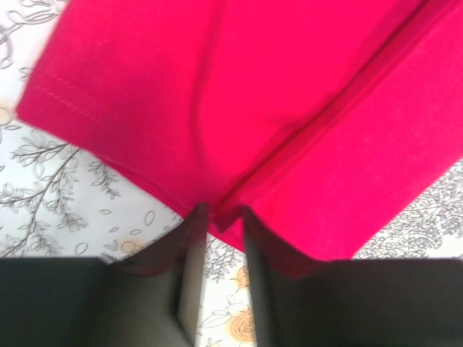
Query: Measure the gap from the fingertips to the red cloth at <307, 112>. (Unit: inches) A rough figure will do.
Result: 3 in.
